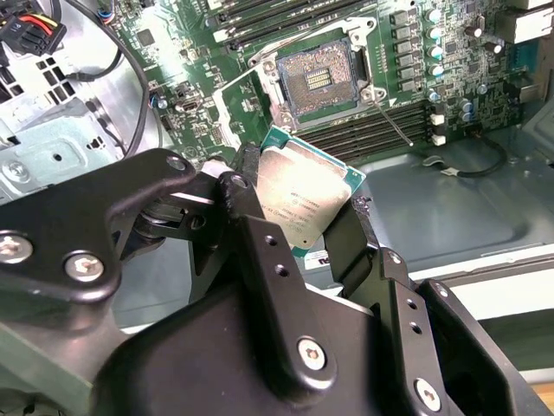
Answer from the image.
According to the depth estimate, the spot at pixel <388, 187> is 29.8 cm from the camera.
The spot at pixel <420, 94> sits 28.8 cm from the camera.
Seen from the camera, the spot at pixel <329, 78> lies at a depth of 28.0 cm.
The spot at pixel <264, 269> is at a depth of 7.8 cm.
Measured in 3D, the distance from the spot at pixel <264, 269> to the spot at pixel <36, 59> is 29.3 cm.
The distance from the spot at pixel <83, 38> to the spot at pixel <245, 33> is 13.7 cm.
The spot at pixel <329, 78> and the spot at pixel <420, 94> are 8.0 cm apart.
